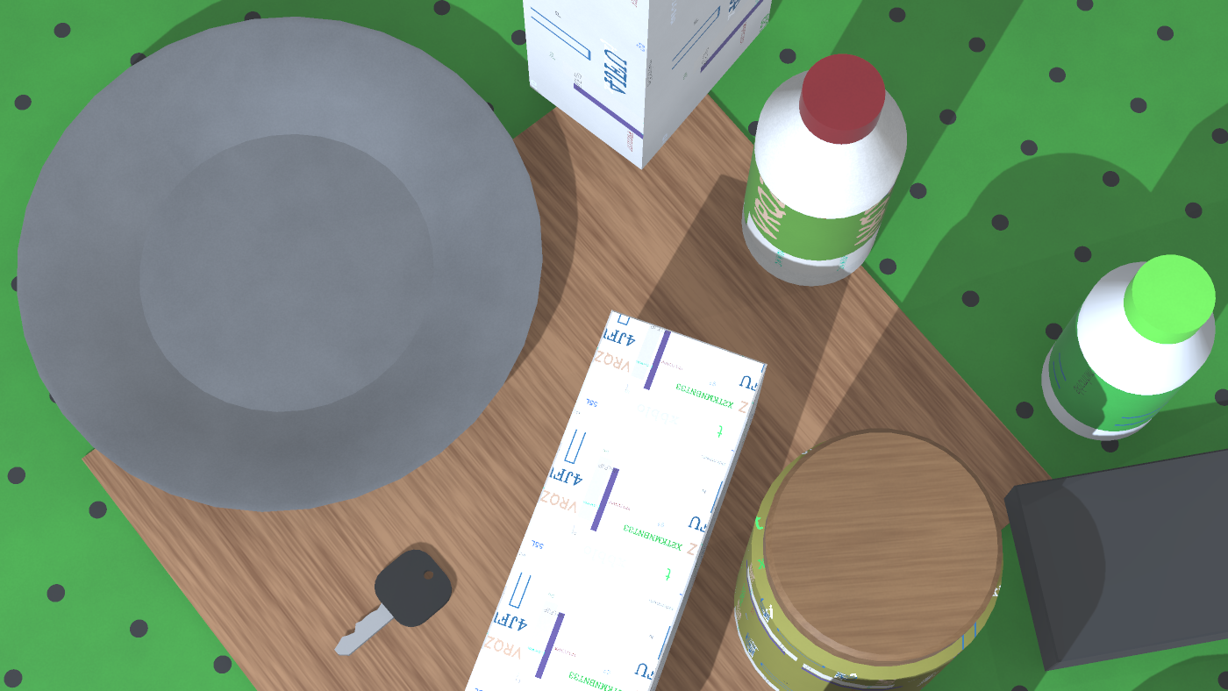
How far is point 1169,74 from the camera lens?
90.2 cm

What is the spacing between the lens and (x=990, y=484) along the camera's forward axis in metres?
0.846

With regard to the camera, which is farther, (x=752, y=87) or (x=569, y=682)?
(x=752, y=87)

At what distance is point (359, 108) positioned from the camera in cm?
88.3

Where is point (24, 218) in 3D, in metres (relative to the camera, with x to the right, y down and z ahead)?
(-0.241, -0.052, 0.854)

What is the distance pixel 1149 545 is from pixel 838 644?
0.178 meters

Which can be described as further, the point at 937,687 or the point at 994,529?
the point at 937,687

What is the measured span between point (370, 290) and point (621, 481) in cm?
15.6

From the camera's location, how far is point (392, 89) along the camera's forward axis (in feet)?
2.886

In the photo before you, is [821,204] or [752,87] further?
[752,87]

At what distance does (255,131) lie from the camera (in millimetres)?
885

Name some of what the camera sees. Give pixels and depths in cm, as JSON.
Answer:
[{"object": "key", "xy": [402, 597], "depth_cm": 82.8}]

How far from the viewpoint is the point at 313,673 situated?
2.697 feet

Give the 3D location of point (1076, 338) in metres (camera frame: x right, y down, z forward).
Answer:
(0.176, -0.003, 0.797)

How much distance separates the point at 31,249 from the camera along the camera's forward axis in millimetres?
851

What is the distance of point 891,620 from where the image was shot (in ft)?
2.295

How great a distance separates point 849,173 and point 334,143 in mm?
235

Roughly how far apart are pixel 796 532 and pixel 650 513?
3.08 inches
